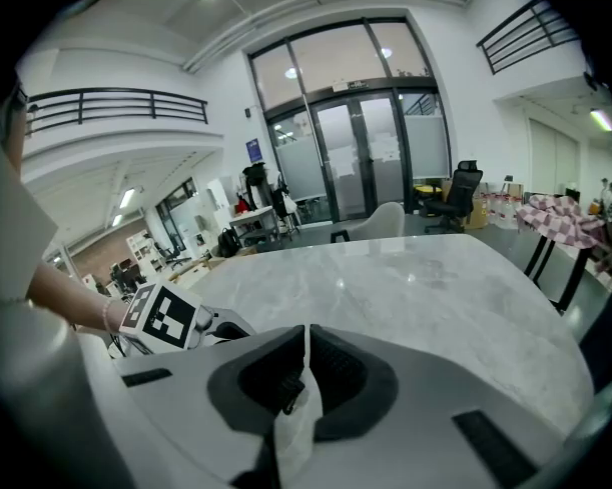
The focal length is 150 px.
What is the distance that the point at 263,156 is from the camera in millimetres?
2679

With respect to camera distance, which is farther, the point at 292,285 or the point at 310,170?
the point at 310,170

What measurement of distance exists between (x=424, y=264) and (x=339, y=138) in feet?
9.786

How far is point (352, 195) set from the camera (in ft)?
9.576

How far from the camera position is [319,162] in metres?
2.788

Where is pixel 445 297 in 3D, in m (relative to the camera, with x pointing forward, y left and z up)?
(0.234, -0.288, -0.106)

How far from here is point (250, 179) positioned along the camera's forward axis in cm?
256.5

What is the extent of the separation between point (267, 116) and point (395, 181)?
2.806 metres

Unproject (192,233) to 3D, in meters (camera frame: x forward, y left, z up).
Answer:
(4.051, 3.466, 0.377)

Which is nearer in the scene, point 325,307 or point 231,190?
point 325,307

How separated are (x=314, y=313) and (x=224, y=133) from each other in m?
3.834

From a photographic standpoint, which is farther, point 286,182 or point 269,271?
point 286,182

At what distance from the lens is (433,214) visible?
7.411ft

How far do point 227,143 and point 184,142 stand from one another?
0.938m

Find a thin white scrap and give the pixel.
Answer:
(299, 418)

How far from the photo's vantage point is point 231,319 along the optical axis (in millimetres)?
213

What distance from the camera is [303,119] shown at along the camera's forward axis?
8.128 feet

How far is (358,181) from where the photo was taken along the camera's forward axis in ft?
9.066
